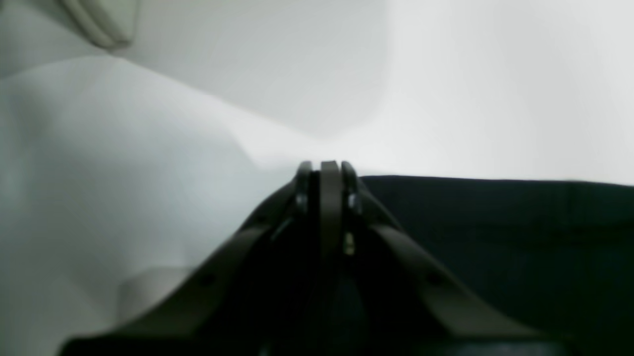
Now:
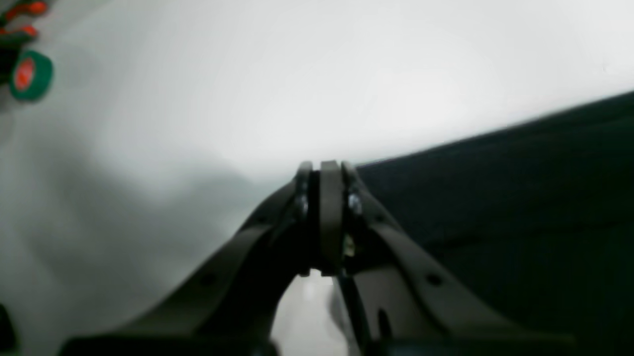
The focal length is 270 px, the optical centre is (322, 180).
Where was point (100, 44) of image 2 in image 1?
out of view
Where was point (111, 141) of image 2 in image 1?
out of view
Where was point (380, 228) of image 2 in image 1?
on the gripper
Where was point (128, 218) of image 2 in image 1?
out of view
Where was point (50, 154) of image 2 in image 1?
out of view
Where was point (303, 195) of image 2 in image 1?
on the gripper
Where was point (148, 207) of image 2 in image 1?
out of view
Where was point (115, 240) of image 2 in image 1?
out of view
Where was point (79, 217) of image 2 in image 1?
out of view
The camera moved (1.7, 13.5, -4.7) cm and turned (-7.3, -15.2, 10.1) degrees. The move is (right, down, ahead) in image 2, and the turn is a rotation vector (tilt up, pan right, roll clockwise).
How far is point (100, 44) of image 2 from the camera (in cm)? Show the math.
In image 1: out of view, so can't triangulate
Depth by eye ≈ 28.1 cm
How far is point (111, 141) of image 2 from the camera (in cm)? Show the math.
In image 1: out of view, so can't triangulate
Depth by eye ≈ 27.2 cm
